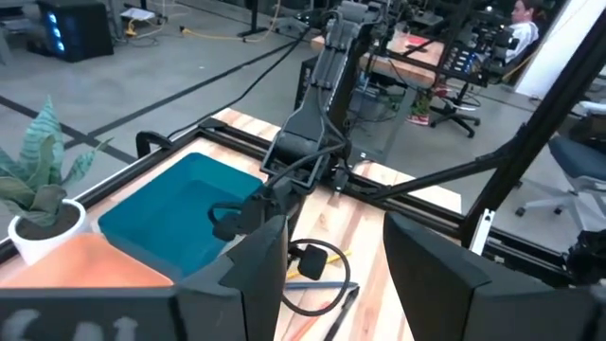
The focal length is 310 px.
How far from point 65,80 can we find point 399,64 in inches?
105.46

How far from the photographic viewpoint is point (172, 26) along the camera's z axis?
166.86 inches

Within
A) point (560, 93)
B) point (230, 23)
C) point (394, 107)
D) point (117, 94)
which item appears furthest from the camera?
point (230, 23)

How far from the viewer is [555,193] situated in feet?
8.007

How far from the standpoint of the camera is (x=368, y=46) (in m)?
0.468

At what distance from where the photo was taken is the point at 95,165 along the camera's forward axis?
1.808 meters

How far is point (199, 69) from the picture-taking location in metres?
3.194

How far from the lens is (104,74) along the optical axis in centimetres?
276.3

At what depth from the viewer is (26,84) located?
7.834ft

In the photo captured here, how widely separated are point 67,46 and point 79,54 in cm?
11.5

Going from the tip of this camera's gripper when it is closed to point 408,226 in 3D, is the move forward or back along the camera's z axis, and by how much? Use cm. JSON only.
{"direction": "back", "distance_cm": 1.8}

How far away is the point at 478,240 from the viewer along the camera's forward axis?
25.00 inches

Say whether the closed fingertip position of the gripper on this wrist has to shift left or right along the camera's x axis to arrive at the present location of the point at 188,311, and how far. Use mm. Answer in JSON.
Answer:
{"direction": "left", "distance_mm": 25}

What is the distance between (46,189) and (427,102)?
3.192 m

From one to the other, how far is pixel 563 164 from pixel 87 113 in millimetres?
3371

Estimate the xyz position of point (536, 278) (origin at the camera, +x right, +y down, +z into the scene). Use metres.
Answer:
(0.519, 0.235, 0.683)

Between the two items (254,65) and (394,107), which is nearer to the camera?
(394,107)

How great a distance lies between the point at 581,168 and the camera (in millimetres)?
1918

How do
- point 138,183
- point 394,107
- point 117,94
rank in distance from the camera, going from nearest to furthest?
point 138,183 → point 117,94 → point 394,107

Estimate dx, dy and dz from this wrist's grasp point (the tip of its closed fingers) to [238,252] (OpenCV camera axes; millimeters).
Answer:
(-27, 0, -34)

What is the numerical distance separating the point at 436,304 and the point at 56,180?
1.783 feet

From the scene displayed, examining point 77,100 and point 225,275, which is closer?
point 225,275

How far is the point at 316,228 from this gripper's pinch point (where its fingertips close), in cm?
56.3

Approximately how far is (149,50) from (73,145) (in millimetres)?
1899

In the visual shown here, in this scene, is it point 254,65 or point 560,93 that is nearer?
point 560,93

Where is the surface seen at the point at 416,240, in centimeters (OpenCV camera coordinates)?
(2.9, 1.8, 8.1)

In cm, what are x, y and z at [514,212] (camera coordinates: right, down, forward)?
(153.1, 28.6, 223.1)
